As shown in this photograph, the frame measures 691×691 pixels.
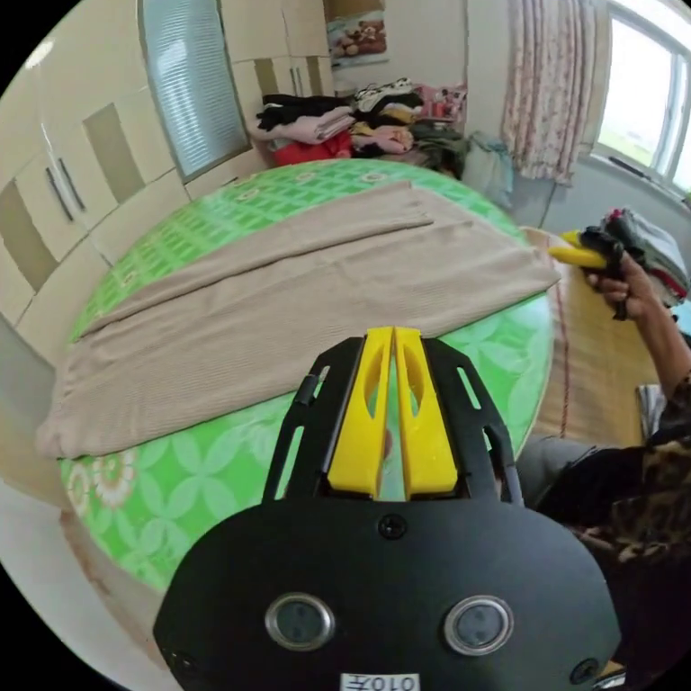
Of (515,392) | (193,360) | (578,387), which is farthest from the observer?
(578,387)

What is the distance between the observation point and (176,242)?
23.08 inches

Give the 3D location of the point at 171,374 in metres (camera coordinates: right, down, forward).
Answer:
(-0.258, 0.044, 0.327)

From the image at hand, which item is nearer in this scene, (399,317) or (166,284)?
(399,317)

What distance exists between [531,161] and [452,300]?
1733 millimetres

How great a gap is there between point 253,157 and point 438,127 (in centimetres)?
135.5

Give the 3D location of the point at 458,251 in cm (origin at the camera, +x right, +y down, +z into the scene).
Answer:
(18.1, -15.3, 36.5)

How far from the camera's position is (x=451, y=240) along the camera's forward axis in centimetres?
38.4

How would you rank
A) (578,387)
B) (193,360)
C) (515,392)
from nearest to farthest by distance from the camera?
1. (515,392)
2. (193,360)
3. (578,387)

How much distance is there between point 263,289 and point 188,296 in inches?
6.46

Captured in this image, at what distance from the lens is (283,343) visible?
0.318 metres

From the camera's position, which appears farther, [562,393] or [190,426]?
[562,393]

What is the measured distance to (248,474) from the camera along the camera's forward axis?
249mm

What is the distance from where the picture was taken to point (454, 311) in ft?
0.977

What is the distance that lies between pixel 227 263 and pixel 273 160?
1.279 m

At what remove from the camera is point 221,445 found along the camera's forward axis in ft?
0.889

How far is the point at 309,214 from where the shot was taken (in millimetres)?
497

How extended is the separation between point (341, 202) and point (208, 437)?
1.668ft

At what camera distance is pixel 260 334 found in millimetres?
333

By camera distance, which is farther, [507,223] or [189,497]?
[507,223]

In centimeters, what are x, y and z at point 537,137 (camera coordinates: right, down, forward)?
(116.7, -133.0, 93.9)

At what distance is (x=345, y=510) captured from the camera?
0.052 metres

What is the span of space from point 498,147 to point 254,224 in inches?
68.69
